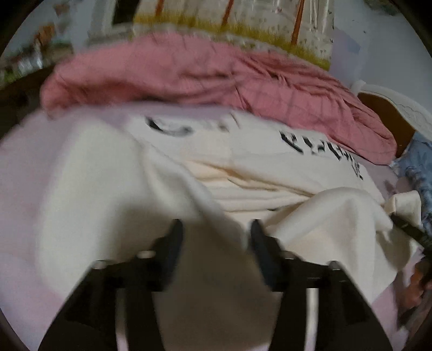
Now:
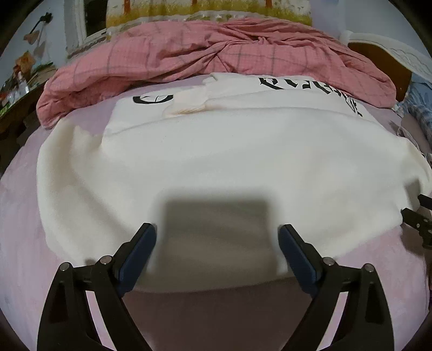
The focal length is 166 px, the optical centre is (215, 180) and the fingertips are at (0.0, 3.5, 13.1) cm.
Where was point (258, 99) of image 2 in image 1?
[281, 163]
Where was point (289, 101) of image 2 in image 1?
[307, 170]
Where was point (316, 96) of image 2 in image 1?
[329, 162]
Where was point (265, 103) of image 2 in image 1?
[287, 172]
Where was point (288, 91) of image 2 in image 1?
[306, 155]
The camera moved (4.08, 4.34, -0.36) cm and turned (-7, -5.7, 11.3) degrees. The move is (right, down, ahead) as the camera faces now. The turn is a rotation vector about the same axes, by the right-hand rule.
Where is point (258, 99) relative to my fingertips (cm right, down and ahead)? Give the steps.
Same point in image 1: (281, 163)
Lens distortion: large, but it mostly cancels out here
Without the rotation = (281, 163) rotated by (7, 5.7, -11.3) degrees = (296, 126)
Disparity in x = 296 - 258 = 38 px
Pixels from centre = 296 - 215 = 81 px
Depth = (focal length × move right - pixels from centre × move ahead) / disparity = (166 × 4.08 - 81 × (-0.36)) / 38 = (677.28 - (-29.16)) / 38 = 706.44 / 38 = 18.6 cm
Right of the camera ≈ 5.5 cm
Down from the camera ≈ -10.2 cm
From the fingertips = (right, down, depth) - fingertips = (5.5, -10.2, 18.6) - (0.0, 3.5, 13.1) = (5.5, -13.7, 5.5) cm
Would the fingertips close on that exact spot? no
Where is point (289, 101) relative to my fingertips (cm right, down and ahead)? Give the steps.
Same point in image 1: (307, 170)
Lens distortion: large, but it mostly cancels out here
Without the rotation = (307, 170) rotated by (7, 5.7, -11.3) degrees = (326, 127)
Disparity in x = 326 - 289 = 37 px
Pixels from centre = 326 - 215 = 111 px
Depth = (focal length × move right - pixels from centre × move ahead) / disparity = (166 × 4.08 - 111 × (-0.36)) / 37 = (677.28 - (-39.96)) / 37 = 717.24 / 37 = 19.4 cm
Right of the camera ≈ 10.3 cm
Down from the camera ≈ -10.8 cm
From the fingertips = (right, down, depth) - fingertips = (10.3, -10.8, 19.4) - (0.0, 3.5, 13.1) = (10.3, -14.3, 6.3) cm
Would the fingertips close on that exact spot? no
